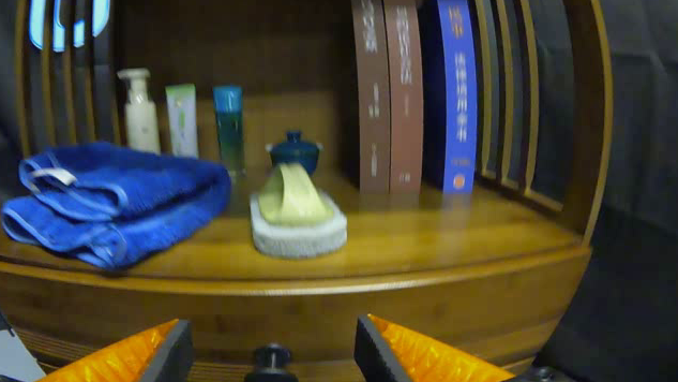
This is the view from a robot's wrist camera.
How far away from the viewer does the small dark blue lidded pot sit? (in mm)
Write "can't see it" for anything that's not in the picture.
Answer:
About 423 mm
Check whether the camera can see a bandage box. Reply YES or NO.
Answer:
NO
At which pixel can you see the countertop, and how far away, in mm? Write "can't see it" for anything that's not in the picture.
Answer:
436,233, 288 mm
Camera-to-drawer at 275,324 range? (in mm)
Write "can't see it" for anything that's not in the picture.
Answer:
About 218 mm
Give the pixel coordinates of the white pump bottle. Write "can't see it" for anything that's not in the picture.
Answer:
138,111
